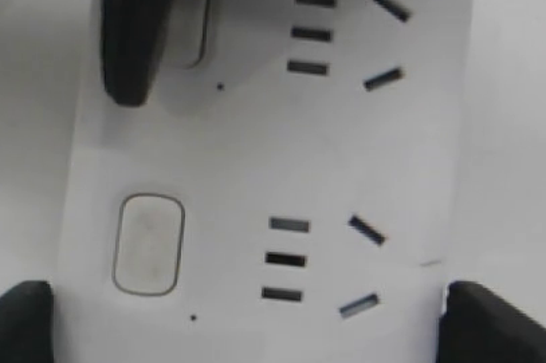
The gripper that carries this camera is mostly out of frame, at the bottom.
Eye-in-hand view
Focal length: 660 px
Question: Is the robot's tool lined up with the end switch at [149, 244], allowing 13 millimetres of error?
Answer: No

